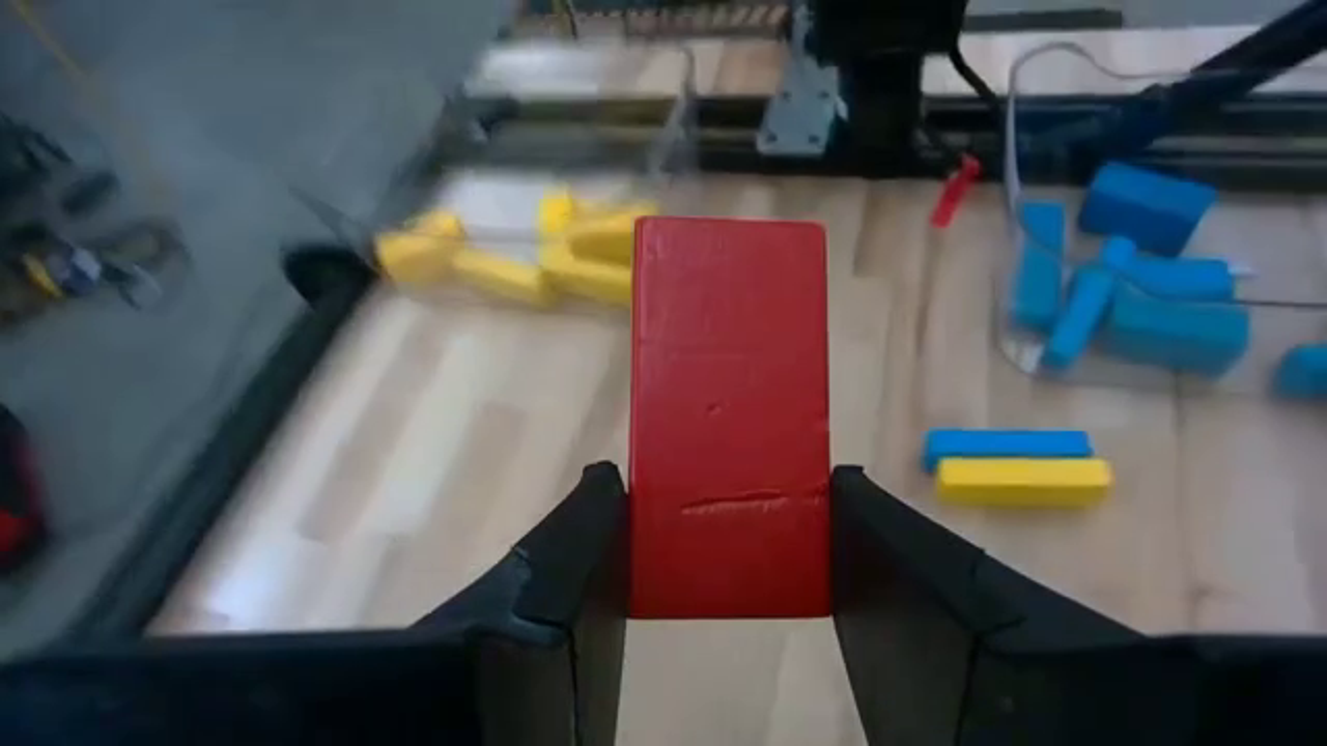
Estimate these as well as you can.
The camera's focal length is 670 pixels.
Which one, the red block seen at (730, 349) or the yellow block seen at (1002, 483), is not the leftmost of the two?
The yellow block
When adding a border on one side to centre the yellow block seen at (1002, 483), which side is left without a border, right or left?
Left
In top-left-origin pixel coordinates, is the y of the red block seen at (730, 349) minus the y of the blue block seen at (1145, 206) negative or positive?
Positive
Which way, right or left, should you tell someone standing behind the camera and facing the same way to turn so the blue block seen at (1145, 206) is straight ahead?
Right
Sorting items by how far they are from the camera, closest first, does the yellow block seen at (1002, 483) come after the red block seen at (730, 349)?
Yes
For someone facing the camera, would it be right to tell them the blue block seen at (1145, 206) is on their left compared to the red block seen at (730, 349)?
Yes
